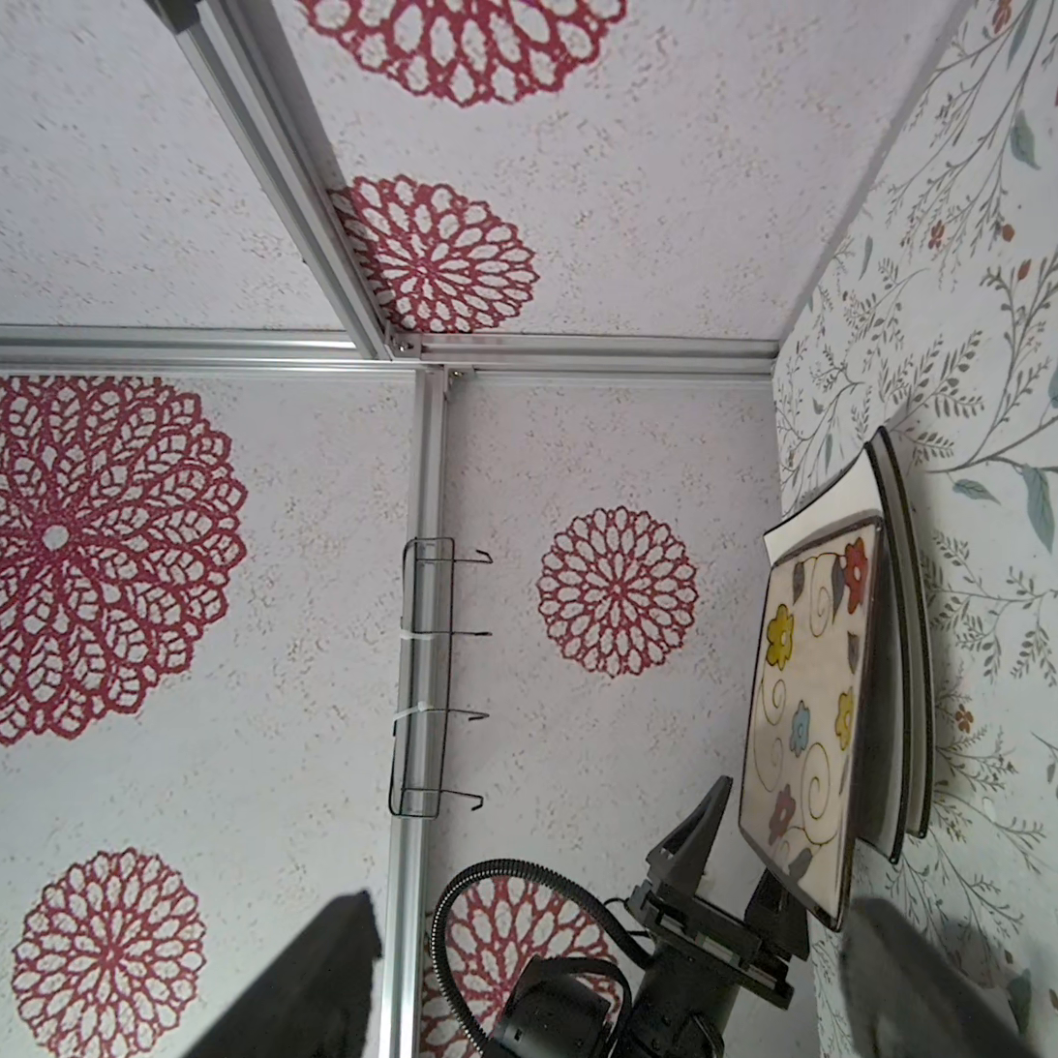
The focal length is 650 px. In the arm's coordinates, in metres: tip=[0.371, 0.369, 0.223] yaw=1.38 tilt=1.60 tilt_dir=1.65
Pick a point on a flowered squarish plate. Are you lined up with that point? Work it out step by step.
Flowered squarish plate: pixel (809, 705)
Spot straight below the gripper: right of the picture
Error right in the picture ≈ 0.216 m (measured in the arm's xy plane; from this camera angle, the point appears left of the landing spot)
Error up in the picture ≈ 0.234 m
Picture right, in the arm's axes = (cos(yaw), sin(yaw)) = (cos(1.38), sin(1.38)) = (0.190, 0.982)
Picture up, in the arm's axes = (-sin(yaw), cos(yaw)) = (-0.982, 0.190)
Move = error right × picture right + error up × picture up = 0.216 × (0.190, 0.982) + 0.234 × (-0.982, 0.190) = (-0.189, 0.257) m
Goal = tip + move = (0.371, 0.369) + (-0.189, 0.257) = (0.182, 0.626) m
Distance to move = √((-0.189)² + 0.257²) = 0.319 m
Lined up (within 0.02 m)? 0.319 ≥ 0.02, so no
